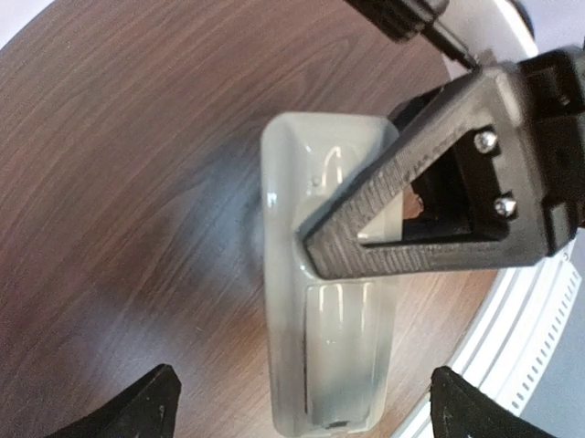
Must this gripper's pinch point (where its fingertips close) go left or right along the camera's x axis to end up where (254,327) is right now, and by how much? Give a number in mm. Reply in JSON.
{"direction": "left", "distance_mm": 37}

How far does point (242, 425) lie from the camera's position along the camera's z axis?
0.217 metres

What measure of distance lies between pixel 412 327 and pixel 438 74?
0.923 feet

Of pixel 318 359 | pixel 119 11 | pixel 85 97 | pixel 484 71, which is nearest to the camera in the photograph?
pixel 484 71

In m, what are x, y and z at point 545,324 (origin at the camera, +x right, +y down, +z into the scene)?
(0.279, 0.109, 0.262)

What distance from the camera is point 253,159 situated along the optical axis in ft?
0.853

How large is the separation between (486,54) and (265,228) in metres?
0.108

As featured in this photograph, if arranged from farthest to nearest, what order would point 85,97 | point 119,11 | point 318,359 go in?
point 119,11 > point 85,97 > point 318,359

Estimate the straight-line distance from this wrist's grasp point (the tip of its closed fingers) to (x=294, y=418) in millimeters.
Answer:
25

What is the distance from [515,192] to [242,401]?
0.237m

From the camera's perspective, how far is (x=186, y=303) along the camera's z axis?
0.231 metres

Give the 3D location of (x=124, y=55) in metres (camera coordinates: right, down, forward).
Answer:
(-0.195, -0.193, 0.268)

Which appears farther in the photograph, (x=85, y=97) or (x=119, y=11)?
(x=119, y=11)

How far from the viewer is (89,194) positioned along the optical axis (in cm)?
23.7

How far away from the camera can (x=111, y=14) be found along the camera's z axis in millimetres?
278

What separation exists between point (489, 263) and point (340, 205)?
0.054m

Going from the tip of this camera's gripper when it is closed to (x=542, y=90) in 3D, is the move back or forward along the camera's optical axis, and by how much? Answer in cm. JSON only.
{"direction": "back", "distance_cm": 2.4}

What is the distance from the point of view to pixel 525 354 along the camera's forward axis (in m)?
0.253

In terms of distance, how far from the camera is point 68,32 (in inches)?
10.56

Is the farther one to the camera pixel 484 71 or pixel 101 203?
pixel 101 203

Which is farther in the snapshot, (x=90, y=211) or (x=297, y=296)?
(x=90, y=211)

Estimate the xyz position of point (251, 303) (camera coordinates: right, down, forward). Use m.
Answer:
(-0.038, 0.060, 0.238)

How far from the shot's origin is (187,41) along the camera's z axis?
0.912 feet

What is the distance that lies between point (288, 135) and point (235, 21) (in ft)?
0.960

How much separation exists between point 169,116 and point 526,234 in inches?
11.25

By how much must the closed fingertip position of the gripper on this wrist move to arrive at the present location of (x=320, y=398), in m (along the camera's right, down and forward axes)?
(0.006, 0.010, 0.009)

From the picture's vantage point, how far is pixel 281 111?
0.272 metres
